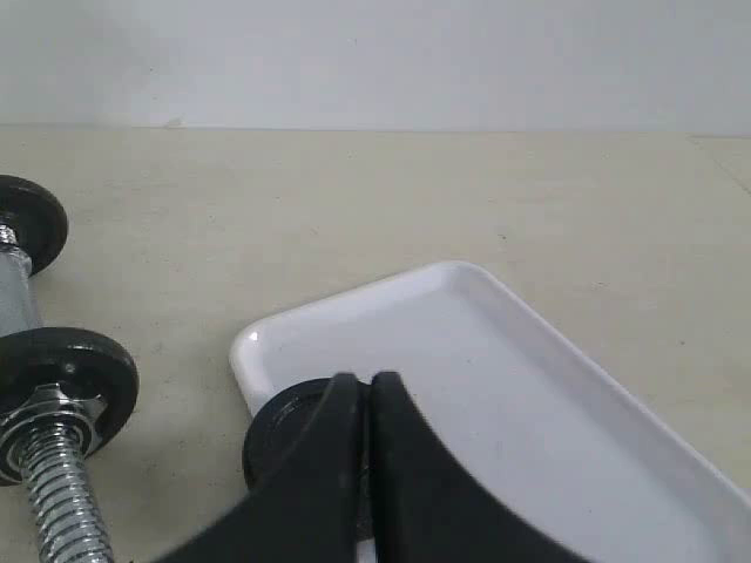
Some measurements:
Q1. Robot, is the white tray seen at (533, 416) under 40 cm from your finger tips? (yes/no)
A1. yes

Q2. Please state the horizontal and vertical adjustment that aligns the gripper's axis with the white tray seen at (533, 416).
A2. 9.6 cm right and 13.5 cm down

